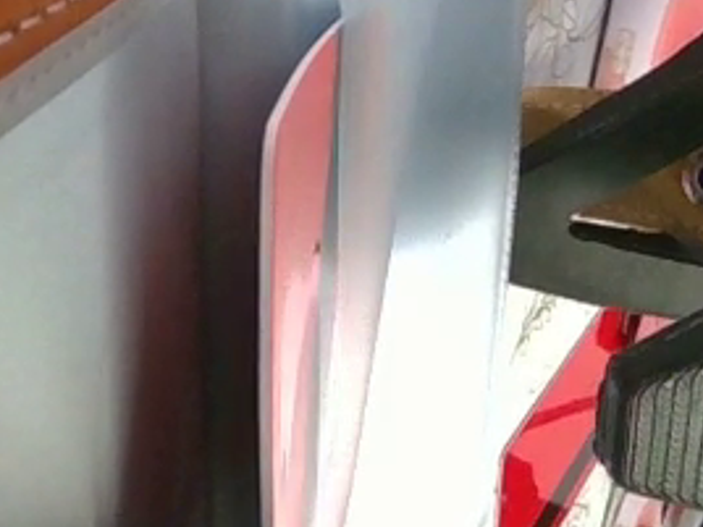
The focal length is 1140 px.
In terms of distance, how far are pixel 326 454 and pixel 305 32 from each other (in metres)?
0.046

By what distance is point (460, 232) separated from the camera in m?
0.134

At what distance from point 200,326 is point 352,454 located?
0.108 feet

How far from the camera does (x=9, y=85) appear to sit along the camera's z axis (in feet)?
0.228

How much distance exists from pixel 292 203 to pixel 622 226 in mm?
83

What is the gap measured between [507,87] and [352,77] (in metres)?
0.031

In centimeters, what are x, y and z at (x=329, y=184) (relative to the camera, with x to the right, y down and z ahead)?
(-0.2, -0.8, 11.1)

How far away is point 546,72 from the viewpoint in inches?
7.58

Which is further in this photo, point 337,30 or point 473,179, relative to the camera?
point 473,179

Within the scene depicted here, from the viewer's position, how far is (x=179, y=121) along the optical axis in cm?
9.0

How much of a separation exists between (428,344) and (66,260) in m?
0.067

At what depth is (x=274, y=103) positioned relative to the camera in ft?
0.318

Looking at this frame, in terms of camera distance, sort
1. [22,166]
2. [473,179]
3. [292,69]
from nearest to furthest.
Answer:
[22,166] → [292,69] → [473,179]

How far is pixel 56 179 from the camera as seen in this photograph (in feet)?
0.236

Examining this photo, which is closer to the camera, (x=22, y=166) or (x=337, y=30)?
(x=22, y=166)

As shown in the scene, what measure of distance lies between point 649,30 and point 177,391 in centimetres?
16.7

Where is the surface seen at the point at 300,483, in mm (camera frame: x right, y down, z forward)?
(-5, 22, 115)

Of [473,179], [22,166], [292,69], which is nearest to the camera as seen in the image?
[22,166]

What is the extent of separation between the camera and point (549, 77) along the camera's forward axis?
0.641 ft

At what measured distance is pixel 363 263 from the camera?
0.121 meters

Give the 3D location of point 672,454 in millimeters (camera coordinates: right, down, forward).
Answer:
(33, 20, 122)

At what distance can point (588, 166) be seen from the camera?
0.522ft
